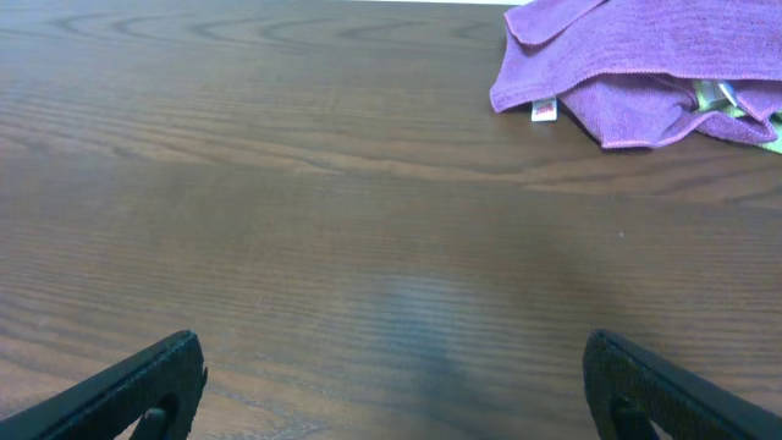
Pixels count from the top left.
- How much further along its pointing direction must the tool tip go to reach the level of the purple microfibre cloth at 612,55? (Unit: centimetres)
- About 26.4 cm.
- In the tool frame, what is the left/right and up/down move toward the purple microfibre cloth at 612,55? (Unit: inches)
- Right: 6.9 in, up: 2.3 in.
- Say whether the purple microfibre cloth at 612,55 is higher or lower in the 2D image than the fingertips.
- Higher.
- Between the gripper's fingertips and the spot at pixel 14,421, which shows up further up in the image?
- The gripper's fingertips.
